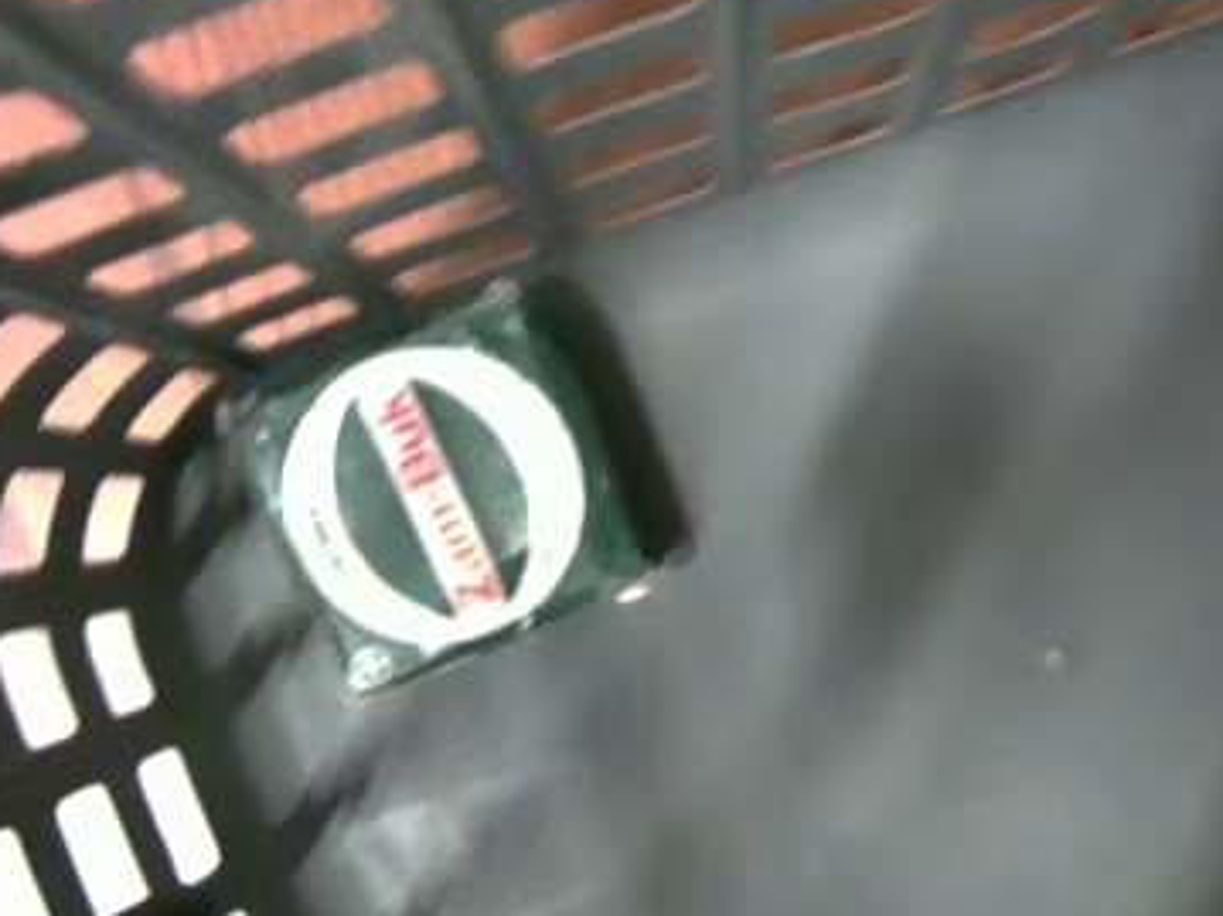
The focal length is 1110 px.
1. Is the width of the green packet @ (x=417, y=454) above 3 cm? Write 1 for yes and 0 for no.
1
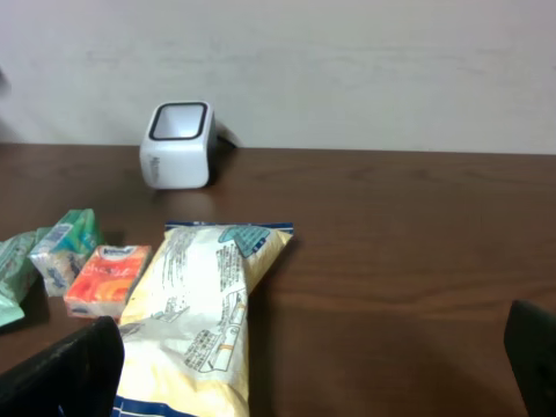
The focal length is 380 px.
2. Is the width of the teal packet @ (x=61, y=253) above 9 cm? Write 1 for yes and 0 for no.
0
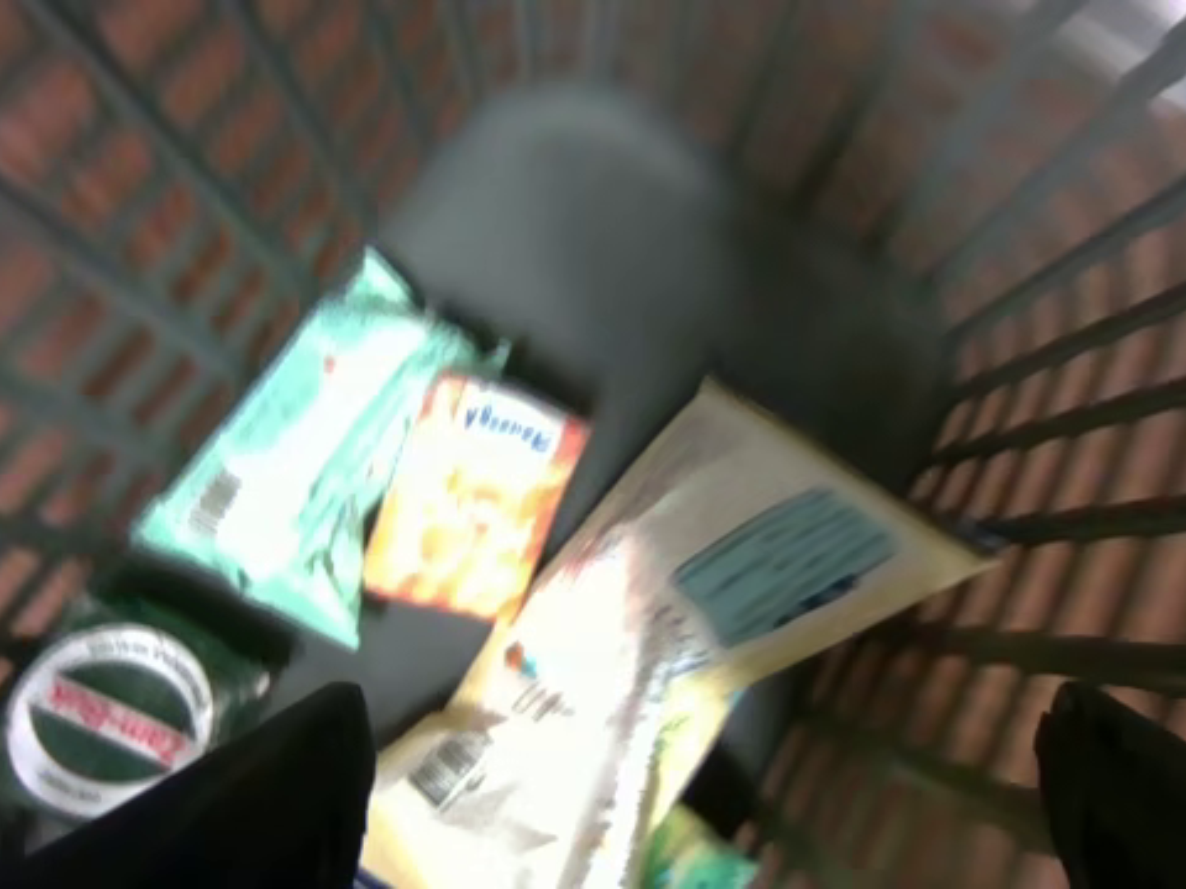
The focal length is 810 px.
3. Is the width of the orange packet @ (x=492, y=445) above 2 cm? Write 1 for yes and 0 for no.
1
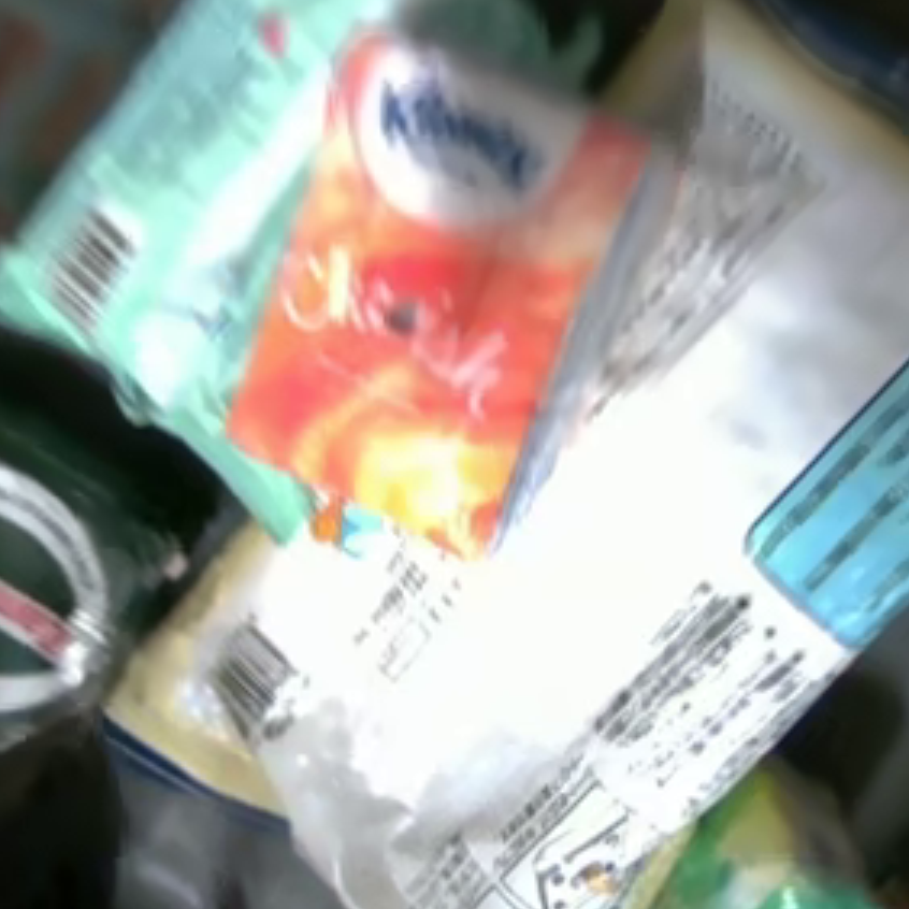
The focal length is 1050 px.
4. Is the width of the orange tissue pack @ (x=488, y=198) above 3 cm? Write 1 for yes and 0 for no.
1
